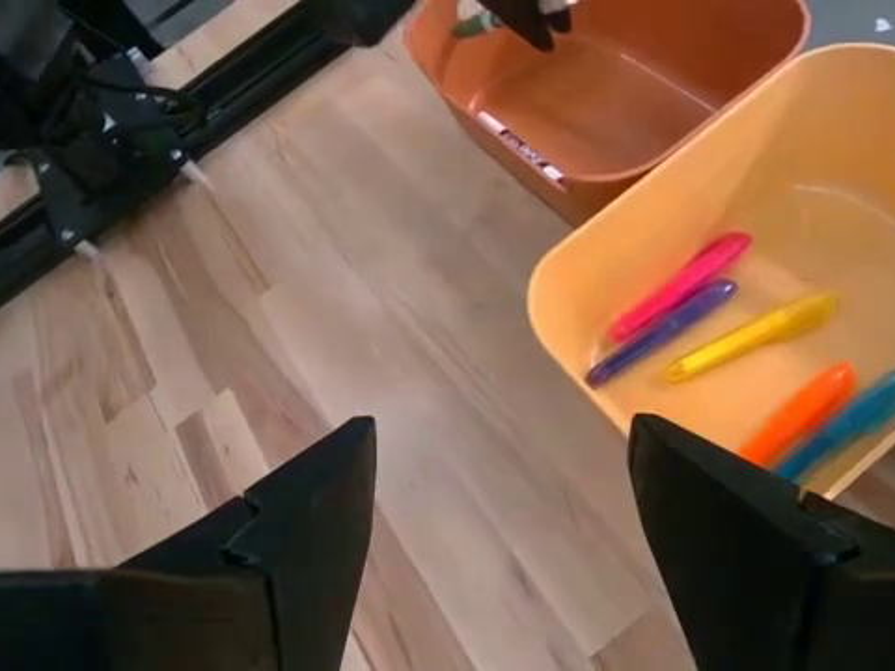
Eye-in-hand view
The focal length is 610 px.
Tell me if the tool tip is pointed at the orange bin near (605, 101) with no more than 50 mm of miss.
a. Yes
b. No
b

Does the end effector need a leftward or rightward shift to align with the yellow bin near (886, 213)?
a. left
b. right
b

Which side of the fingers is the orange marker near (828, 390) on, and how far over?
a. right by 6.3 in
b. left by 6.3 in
a

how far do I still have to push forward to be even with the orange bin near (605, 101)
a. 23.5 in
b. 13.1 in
b

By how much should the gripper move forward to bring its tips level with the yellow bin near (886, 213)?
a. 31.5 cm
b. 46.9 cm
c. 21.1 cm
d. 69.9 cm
c

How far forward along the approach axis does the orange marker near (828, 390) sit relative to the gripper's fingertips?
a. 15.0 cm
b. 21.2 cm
a

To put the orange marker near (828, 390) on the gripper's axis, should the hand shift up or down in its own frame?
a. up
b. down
b

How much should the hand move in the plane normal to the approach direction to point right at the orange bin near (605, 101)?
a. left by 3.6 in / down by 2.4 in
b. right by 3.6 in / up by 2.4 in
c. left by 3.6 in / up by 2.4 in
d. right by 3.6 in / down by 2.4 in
b

